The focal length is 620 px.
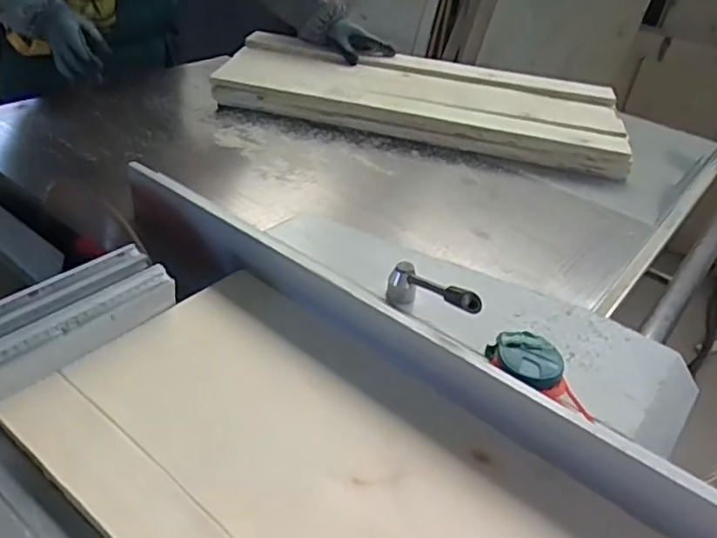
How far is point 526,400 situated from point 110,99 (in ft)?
3.216

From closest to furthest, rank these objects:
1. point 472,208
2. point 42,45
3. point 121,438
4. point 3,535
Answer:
point 3,535
point 121,438
point 472,208
point 42,45

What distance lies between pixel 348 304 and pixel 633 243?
51.4 cm

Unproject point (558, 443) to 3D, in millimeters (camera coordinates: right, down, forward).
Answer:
(180, 157, 560)

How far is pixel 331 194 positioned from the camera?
3.183 feet

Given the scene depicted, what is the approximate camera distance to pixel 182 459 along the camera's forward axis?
54.3cm

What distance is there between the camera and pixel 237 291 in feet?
2.390

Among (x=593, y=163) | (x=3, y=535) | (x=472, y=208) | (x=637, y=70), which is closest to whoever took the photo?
(x=3, y=535)

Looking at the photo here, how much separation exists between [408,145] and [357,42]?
318mm

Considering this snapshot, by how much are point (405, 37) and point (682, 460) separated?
181.6 centimetres

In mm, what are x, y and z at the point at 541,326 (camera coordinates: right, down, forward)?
(202, 63, 682)

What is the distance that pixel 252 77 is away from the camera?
1.182 meters

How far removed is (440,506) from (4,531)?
351 millimetres

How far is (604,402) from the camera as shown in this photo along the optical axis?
610mm

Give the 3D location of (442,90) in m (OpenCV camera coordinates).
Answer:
(0.166, -0.353, 1.229)

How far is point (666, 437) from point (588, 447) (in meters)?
0.108

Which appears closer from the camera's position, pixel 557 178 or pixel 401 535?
pixel 401 535

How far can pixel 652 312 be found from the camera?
883 millimetres

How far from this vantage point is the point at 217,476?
531 mm

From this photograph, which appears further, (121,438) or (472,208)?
(472,208)

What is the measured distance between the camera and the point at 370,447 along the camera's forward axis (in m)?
0.566

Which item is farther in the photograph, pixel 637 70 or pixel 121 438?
pixel 637 70

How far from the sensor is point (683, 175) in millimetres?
1149
